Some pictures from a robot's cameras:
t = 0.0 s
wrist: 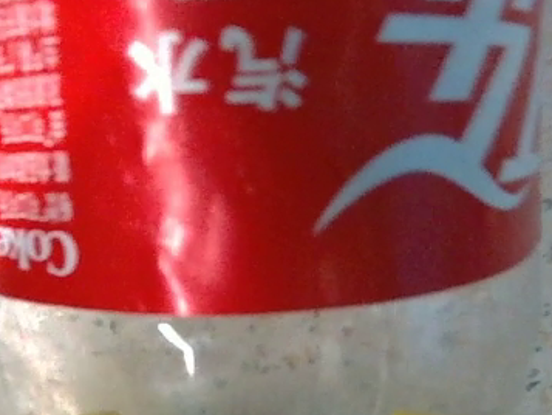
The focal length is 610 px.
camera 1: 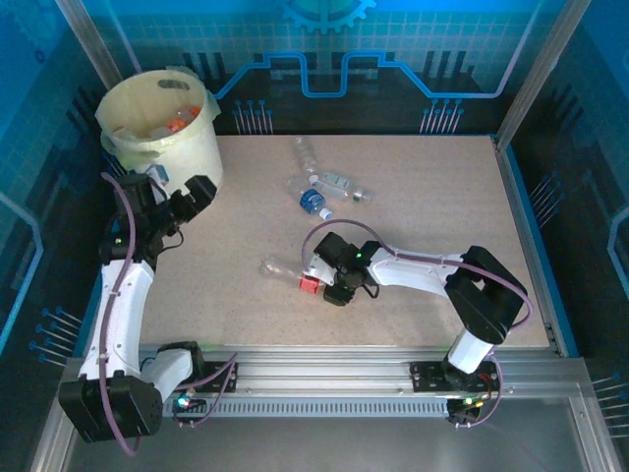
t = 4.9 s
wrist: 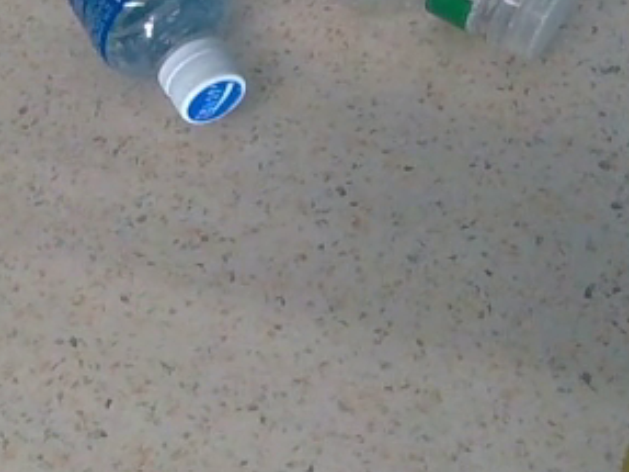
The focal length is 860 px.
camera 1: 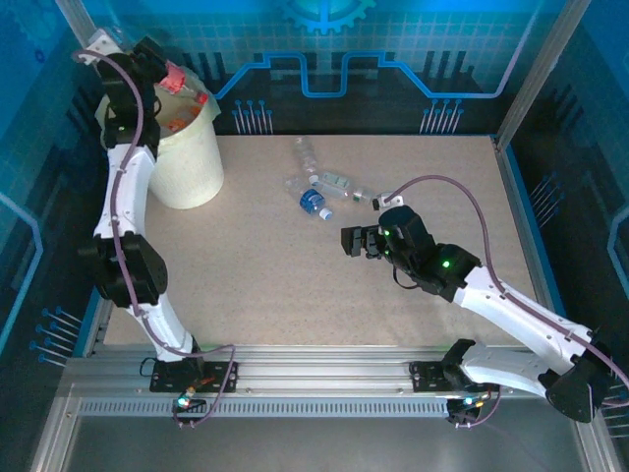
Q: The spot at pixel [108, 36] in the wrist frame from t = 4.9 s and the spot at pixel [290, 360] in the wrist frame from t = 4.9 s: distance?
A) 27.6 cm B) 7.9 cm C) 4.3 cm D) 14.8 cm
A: D
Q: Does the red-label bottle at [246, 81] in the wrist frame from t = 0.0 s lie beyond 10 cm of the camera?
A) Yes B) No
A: B
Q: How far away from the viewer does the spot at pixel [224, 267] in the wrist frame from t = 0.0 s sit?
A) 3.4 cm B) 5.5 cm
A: B
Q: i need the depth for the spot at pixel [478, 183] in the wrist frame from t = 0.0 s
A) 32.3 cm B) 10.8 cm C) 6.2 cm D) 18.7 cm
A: C
